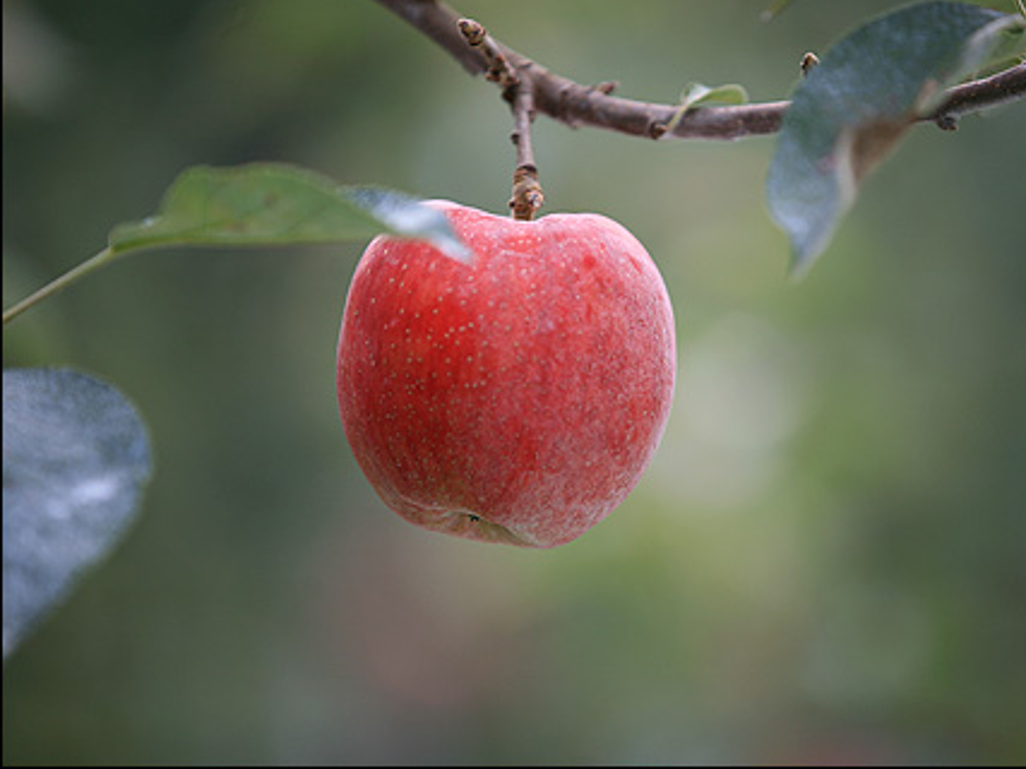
Q: Could you tell me whether the red apple located at (508, 373) would fit into a gap 8 inches wide?
A: Yep
Q: Please tell me whether the red apple located at (508, 373) or the green leaf located at (277, 212) is farther from the camera.
A: The farther one is the red apple.
Q: Measure how far the red apple located at (508, 373) and the green leaf located at (277, 212) are from each other. Roughly is fine.
A: They're about 4 inches apart.
